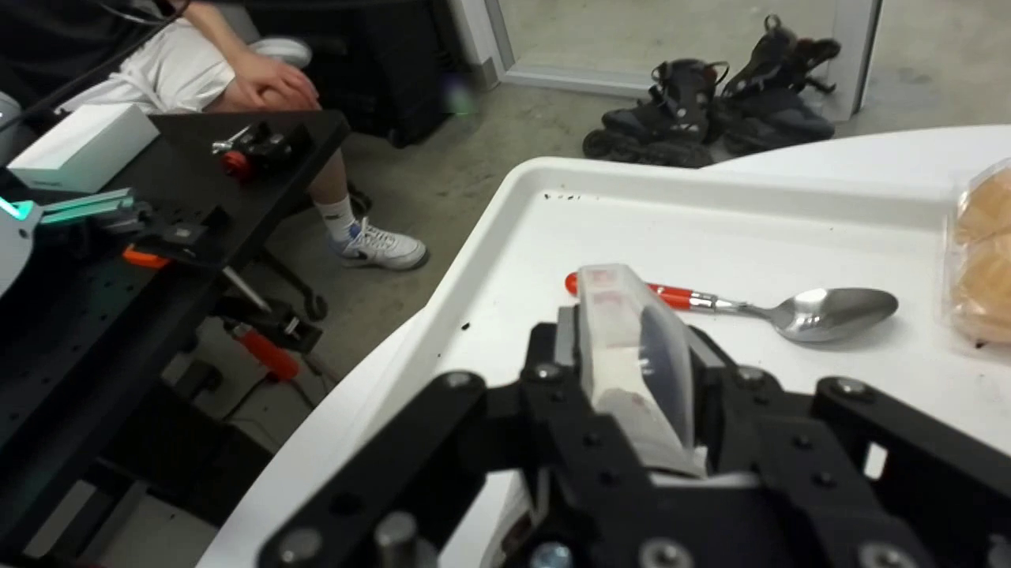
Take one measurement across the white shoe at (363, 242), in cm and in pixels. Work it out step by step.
Physical size ~ 27.9 cm
Endpoints: (329, 240), (424, 247)
Apparent size = sqrt((424 - 329)**2 + (247 - 240)**2) = 95 px
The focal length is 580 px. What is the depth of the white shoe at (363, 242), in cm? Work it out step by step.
Depth = focal length * physical size / apparent size = 580 * 27.9 / 95 = 170.3 cm
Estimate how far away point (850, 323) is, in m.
0.321
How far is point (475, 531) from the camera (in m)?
0.322
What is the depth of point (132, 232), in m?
0.451
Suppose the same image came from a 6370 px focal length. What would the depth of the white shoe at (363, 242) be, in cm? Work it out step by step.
Depth = focal length * physical size / apparent size = 6370 * 27.9 / 95 = 1870.8 cm
